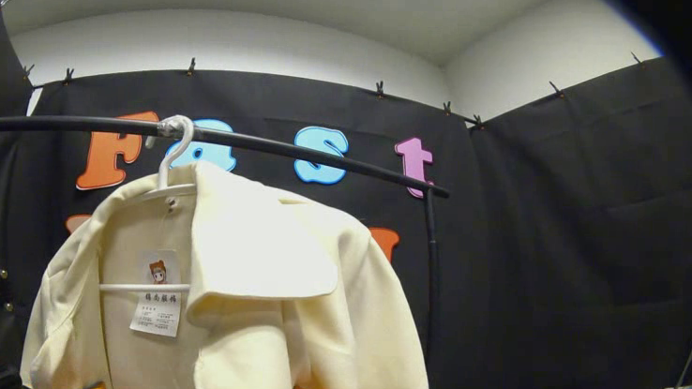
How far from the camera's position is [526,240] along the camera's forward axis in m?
1.08

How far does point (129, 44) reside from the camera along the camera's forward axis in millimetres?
1254

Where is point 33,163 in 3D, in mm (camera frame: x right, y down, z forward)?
(-1077, -217, 631)

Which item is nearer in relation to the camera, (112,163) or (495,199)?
(112,163)

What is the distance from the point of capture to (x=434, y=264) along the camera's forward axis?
1.545 feet

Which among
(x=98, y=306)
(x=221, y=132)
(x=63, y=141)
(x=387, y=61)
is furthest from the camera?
(x=387, y=61)

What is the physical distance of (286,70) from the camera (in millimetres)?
1595

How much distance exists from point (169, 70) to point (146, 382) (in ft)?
4.12

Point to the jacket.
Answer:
(250, 299)

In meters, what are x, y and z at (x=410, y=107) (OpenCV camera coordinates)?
(0.317, -0.473, 1.356)

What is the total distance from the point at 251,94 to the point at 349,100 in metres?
0.40

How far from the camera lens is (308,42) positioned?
1.77 m

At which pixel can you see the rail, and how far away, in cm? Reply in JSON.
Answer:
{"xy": [314, 153], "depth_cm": 39.6}

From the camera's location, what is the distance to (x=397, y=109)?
1.32 metres

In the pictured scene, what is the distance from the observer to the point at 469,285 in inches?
43.82

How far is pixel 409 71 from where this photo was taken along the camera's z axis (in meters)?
2.06

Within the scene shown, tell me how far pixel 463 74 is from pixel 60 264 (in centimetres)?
250.3

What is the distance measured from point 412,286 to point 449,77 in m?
1.97

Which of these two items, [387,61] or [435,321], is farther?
[387,61]
